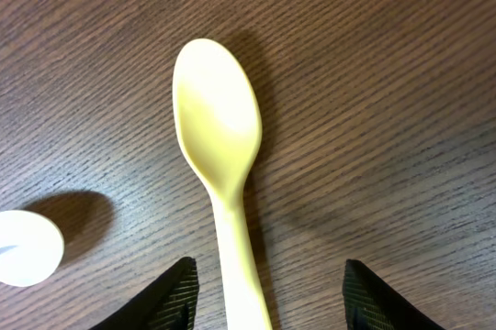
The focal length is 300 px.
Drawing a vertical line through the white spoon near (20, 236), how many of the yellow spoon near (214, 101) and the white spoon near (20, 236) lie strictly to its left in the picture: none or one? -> none
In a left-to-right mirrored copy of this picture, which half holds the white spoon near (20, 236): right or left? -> right
